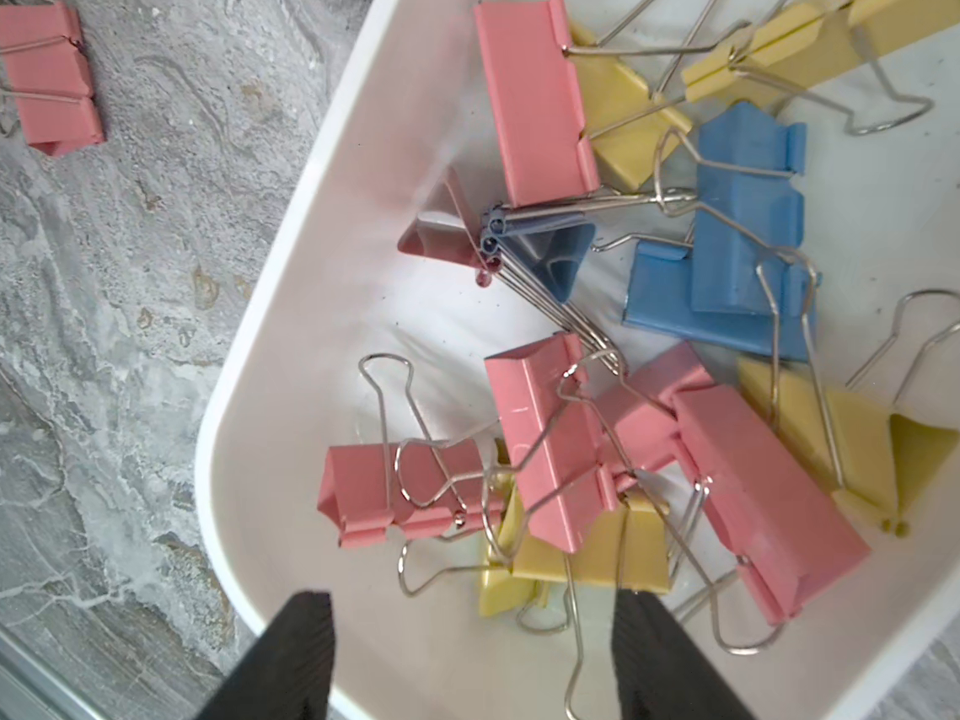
Estimate the distance between the camera and the pink clip at <523, 33>. Roughly is fine. Answer in a sentence. Answer: The pink clip at <523, 33> is at a depth of 147 mm.
Any idea how wide the pink clip at <523, 33> is? Roughly is fine. Answer in a sentence. Answer: The pink clip at <523, 33> is approximately 24 mm in width.
